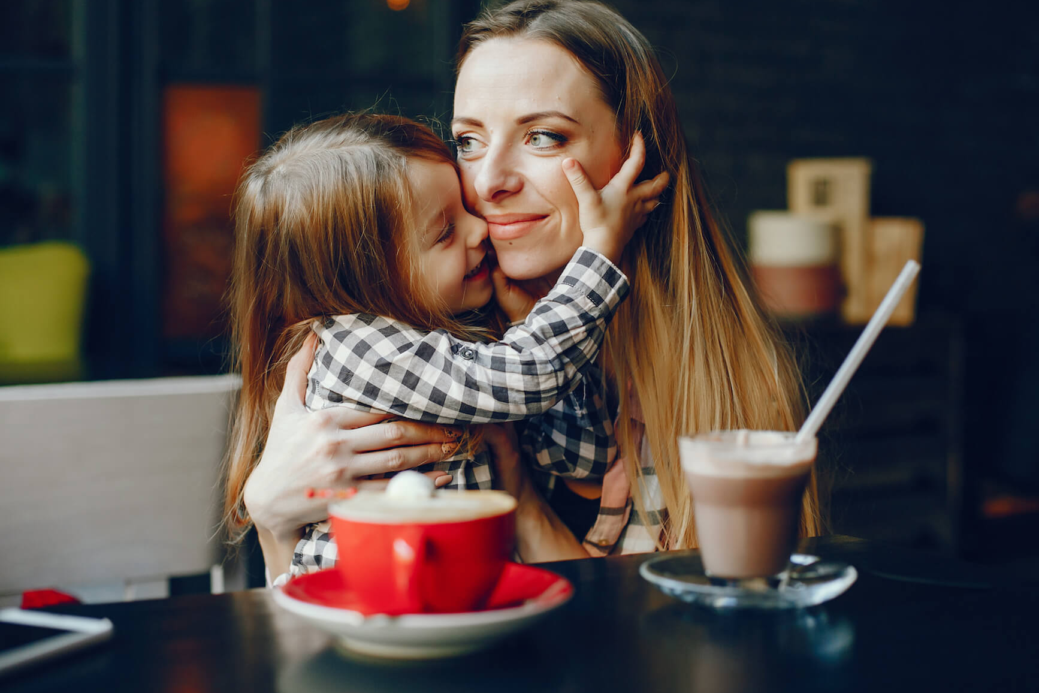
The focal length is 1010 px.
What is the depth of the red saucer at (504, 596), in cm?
71.3
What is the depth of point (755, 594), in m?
0.750
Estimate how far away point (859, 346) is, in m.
0.772
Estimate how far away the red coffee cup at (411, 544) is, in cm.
63.0
